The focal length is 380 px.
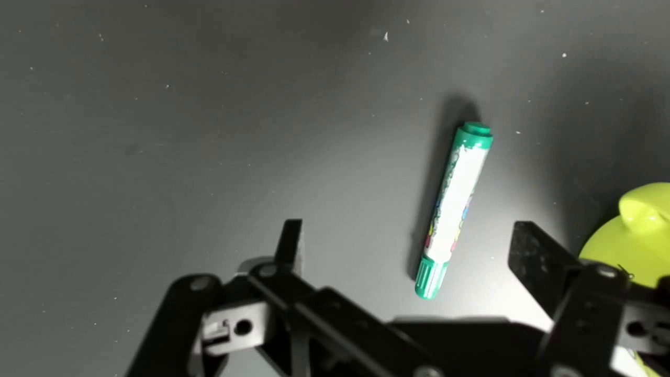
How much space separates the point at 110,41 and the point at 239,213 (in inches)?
4.94

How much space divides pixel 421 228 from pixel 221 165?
135 millimetres

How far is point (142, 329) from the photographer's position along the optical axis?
0.31 metres

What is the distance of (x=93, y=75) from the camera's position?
0.23 m

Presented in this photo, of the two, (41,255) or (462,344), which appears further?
(41,255)

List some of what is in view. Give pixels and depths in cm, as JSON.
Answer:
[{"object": "mug", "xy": [620, 248], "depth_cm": 21.8}, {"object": "marker", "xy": [454, 201], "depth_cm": 22.3}]

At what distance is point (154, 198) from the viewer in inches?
10.16

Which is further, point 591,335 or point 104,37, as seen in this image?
point 104,37

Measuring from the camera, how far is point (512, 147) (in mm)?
224

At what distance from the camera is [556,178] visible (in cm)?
22.9

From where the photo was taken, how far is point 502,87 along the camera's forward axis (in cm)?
21.2

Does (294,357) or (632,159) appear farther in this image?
(632,159)

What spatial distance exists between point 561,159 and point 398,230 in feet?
0.34

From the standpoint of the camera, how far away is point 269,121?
23.0 centimetres

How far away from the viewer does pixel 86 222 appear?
0.27 meters

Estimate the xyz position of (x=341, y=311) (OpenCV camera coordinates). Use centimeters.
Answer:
(0.1, 2.8, 9.0)

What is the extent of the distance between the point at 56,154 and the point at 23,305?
0.14 meters

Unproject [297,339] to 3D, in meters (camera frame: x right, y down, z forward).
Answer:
(-0.010, 0.037, 0.096)
